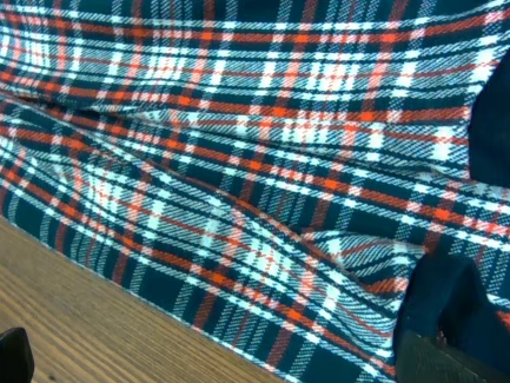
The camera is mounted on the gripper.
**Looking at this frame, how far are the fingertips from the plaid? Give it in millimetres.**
128 millimetres

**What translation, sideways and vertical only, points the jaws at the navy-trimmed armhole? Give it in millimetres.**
right: 101 millimetres, up: 29 millimetres

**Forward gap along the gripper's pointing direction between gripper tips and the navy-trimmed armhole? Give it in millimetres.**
58 millimetres

